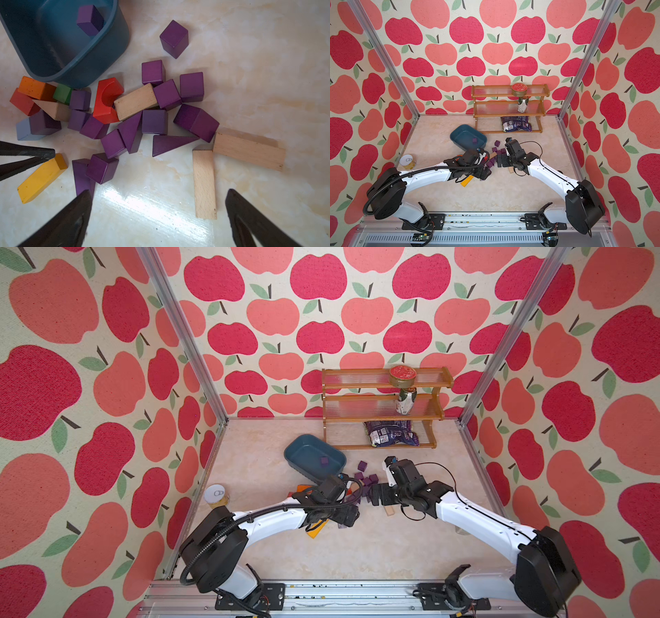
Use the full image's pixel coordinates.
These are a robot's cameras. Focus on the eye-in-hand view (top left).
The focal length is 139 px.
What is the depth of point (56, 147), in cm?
24.7
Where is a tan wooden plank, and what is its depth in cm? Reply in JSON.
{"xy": [136, 101], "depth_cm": 19.1}
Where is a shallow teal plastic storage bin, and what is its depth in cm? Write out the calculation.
Pixel: (112, 46)
Endpoints: (12, 44), (128, 44)
Size in pixels = 128 − 12 = 116 px
Real size ≈ 17.1 cm
Distance from the camera = focal length × real size / size in pixels = 139 × 17.1 / 116 = 20.5 cm
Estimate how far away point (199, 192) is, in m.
0.171
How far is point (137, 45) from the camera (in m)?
0.236
